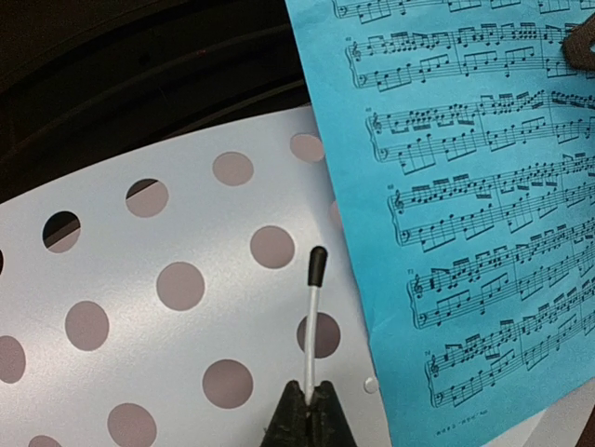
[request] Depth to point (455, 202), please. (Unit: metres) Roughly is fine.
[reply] Around 0.14 metres
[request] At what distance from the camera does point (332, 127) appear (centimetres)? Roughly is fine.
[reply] Around 14 centimetres
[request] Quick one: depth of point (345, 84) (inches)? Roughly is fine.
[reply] Around 5 inches
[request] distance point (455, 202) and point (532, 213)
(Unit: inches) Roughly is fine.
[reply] Around 2 inches
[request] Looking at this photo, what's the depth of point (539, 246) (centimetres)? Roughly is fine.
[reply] Around 14 centimetres
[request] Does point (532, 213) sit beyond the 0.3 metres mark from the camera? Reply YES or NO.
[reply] NO
